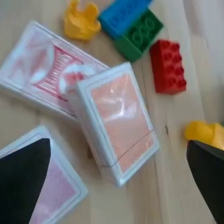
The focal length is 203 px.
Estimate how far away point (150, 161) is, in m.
0.217
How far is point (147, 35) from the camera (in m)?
0.232
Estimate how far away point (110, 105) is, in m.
0.166
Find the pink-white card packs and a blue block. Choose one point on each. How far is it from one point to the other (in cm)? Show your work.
Pink-white card packs: at (116, 124), depth ≈ 16.5 cm
Blue block: at (123, 15), depth ≈ 23.3 cm
Difference across the image ≈ 12.3 cm
Depth difference = 23.3 - 16.5 = 6.8 cm
Distance = sqrt(difference across the image^2 + depth difference^2) = sqrt(12.3^2 + 6.8^2) = 14.1 cm
